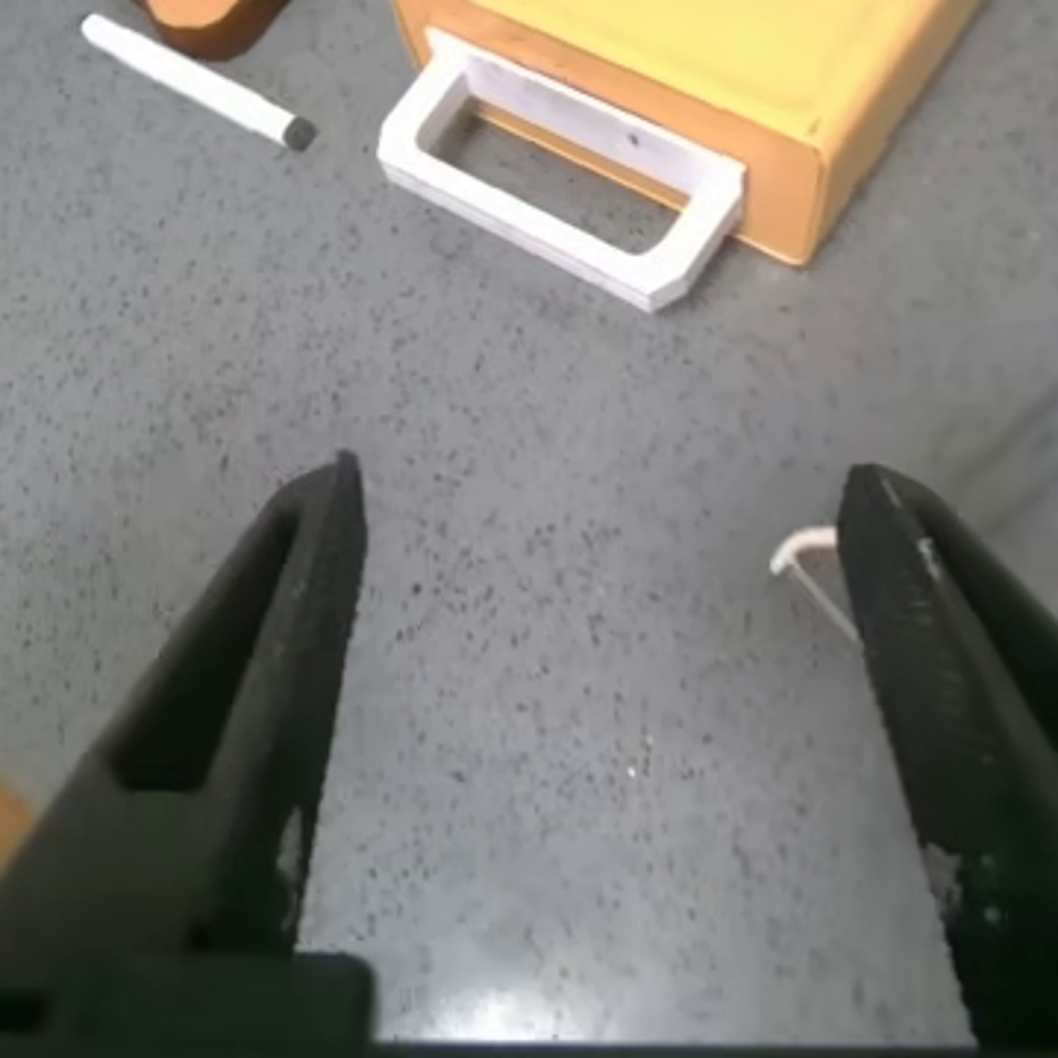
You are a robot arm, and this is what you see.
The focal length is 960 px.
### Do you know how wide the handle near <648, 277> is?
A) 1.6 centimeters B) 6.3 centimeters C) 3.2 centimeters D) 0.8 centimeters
B

